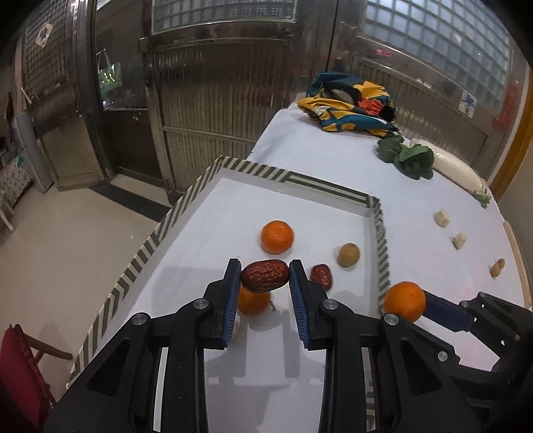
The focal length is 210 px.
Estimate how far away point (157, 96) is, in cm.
77.5
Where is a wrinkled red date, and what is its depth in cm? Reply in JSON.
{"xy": [265, 275], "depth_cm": 11.0}
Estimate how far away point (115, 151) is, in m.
1.355
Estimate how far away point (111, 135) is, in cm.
123.7
